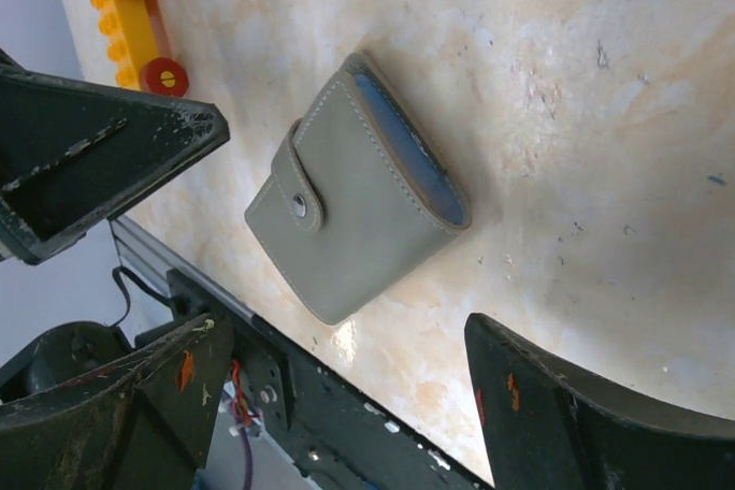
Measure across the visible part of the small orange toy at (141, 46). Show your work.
Actual size ≈ 3.8 cm
Opposite edges: (109, 57), (165, 39)
Size in pixels = √((165 - 109)² + (57 - 39)²) = 59 px
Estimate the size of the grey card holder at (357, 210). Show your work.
Actual size ≈ 7.6 cm
Opposite edges: (293, 123), (404, 275)
Size in pixels = √((404 - 293)² + (275 - 123)²) = 188 px
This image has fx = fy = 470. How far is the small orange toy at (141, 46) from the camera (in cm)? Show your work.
Distance from the camera = focal length × actual size / size in pixels = 470 × 3.8 / 59 = 30.3 cm
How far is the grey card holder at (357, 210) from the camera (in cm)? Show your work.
Distance from the camera = focal length × actual size / size in pixels = 470 × 7.6 / 188 = 19.0 cm
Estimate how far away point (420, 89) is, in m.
0.164
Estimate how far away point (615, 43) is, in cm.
11.5
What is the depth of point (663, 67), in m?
0.109
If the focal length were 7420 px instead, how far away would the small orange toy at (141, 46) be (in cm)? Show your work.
Distance from the camera = focal length × actual size / size in pixels = 7420 × 3.8 / 59 = 477.9 cm
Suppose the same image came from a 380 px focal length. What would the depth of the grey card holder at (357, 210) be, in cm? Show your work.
Distance from the camera = focal length × actual size / size in pixels = 380 × 7.6 / 188 = 15.4 cm
